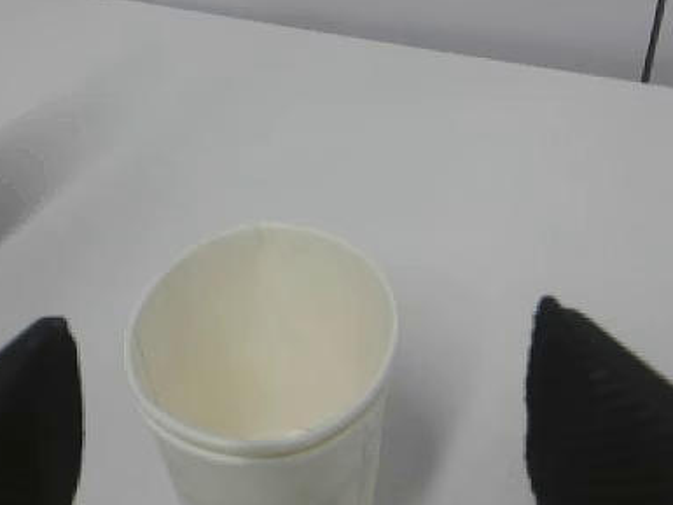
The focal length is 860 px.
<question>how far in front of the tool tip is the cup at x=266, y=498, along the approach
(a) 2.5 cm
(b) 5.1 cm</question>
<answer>(b)</answer>
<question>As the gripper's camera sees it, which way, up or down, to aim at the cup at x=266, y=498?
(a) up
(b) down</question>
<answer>(b)</answer>
